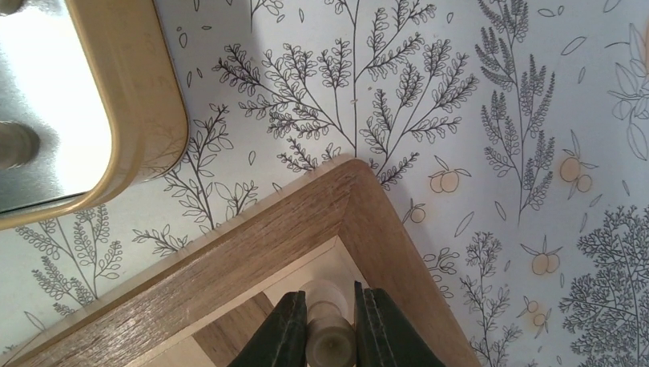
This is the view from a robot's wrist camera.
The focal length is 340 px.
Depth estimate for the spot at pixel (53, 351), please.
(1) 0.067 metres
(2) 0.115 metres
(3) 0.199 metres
2
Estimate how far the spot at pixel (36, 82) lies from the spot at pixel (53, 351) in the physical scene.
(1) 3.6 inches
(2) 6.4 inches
1
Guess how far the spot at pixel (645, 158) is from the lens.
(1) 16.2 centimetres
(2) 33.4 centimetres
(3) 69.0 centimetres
1
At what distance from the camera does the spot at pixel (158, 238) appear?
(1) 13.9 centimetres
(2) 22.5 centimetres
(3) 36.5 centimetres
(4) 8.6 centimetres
1
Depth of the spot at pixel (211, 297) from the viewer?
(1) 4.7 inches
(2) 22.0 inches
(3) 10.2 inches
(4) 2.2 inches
1
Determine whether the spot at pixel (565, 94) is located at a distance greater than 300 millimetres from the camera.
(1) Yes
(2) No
2
